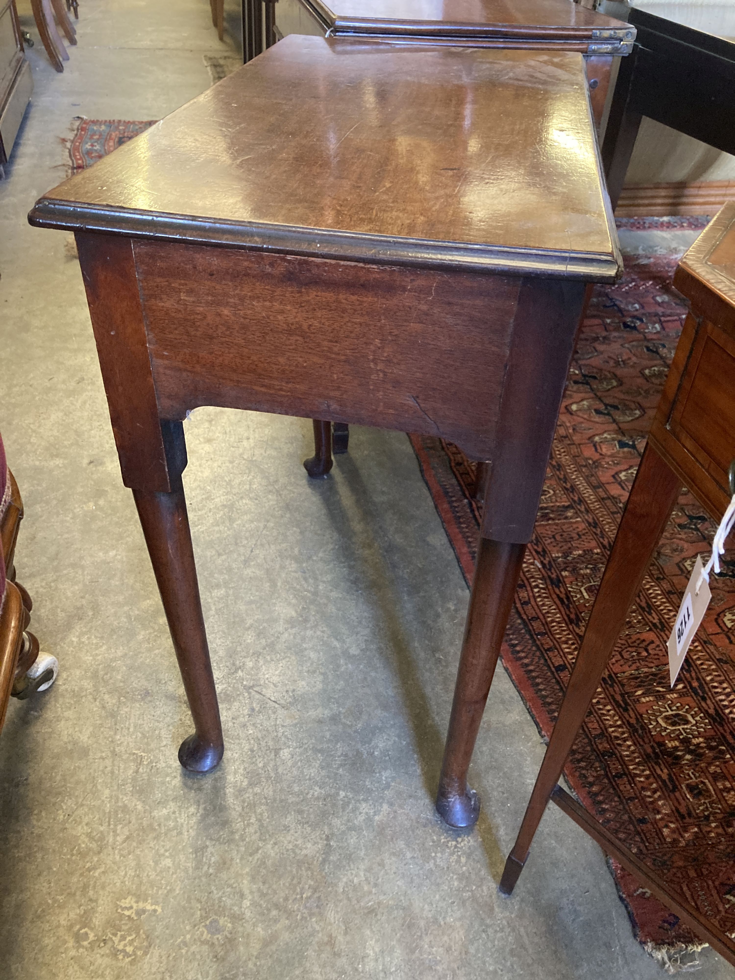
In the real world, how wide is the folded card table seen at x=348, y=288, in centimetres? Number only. 78.1
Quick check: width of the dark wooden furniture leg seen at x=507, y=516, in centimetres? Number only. 5.5
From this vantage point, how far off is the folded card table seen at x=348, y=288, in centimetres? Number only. 110.4
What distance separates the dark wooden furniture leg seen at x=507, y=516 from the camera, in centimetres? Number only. 121.5
